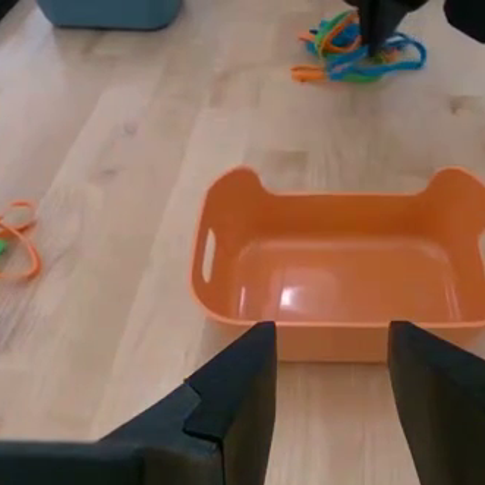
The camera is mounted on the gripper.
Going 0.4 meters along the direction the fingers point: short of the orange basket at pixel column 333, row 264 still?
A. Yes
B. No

B

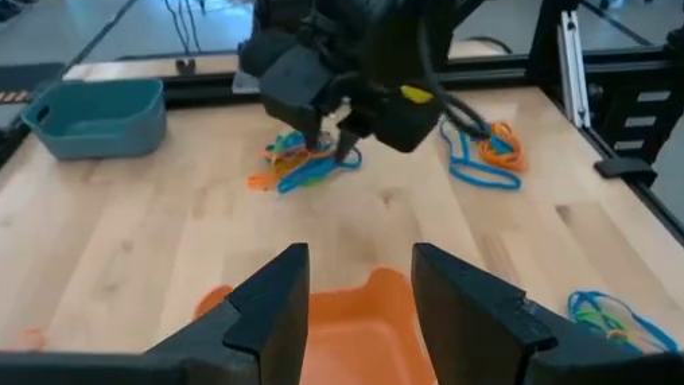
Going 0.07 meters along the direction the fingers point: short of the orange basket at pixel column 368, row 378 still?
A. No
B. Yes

B

